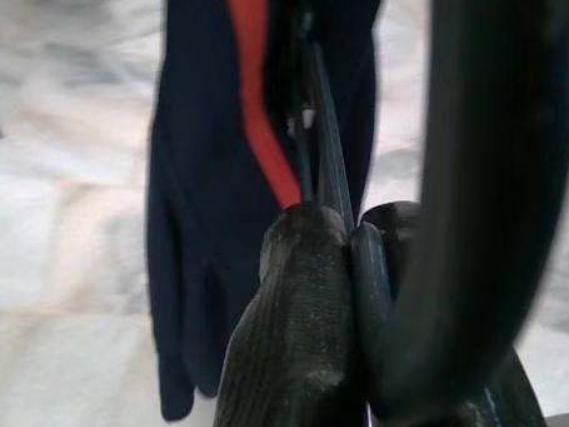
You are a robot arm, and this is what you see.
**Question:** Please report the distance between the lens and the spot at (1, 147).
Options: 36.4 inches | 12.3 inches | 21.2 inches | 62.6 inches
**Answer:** 36.4 inches

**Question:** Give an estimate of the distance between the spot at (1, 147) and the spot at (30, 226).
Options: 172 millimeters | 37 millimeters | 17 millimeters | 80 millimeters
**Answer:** 172 millimeters

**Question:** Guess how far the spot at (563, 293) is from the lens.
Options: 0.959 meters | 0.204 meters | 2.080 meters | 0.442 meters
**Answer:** 0.959 meters

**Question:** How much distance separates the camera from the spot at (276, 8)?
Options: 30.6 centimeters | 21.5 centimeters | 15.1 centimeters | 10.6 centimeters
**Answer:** 15.1 centimeters

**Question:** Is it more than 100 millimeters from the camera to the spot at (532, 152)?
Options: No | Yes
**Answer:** No

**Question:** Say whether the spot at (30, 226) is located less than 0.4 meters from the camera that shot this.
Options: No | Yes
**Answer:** No

